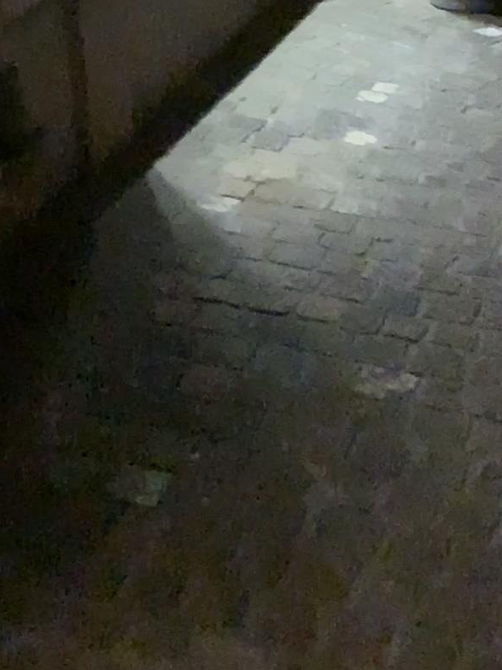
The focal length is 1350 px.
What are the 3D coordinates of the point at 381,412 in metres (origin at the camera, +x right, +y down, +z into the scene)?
(0.23, 0.14, 2.44)

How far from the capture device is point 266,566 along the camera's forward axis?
82.0 inches

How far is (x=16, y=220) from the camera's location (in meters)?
3.07

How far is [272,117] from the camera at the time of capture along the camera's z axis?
12.3ft

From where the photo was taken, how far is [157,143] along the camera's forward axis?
3639 millimetres

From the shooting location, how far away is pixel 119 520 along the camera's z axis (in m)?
2.18

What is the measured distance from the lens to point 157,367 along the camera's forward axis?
8.44 ft

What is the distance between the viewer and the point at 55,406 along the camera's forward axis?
8.08 feet

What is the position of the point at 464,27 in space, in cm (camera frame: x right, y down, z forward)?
(75, -107, 462)

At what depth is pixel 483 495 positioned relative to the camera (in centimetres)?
223

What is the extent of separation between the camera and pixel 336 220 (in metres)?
3.15
